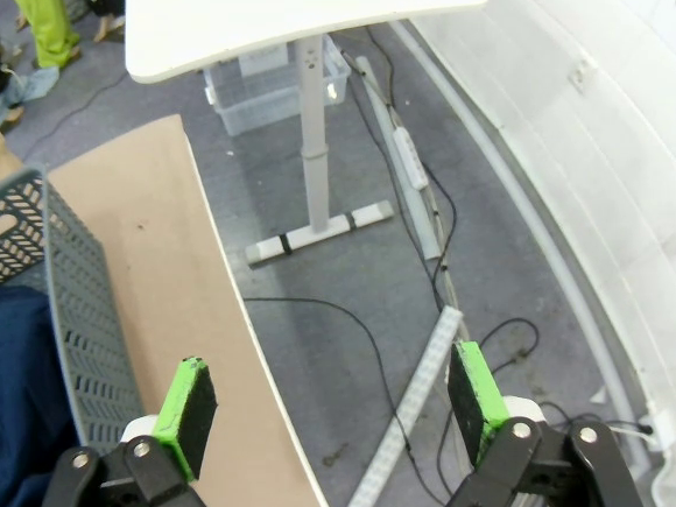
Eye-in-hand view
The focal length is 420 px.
<question>Which of these is closer to the viewer: the floor near <365, 290> or pixel <83, 434>?</question>
<answer>Pixel <83, 434>.</answer>
<question>Give the 3D distance separating pixel <273, 77> and the floor near <365, 290>.</question>
<answer>99 cm.</answer>
<question>Looking at this photo, is pixel <443, 175> or pixel <555, 424> farther from where the picture was taken?</question>
<answer>Pixel <443, 175>.</answer>
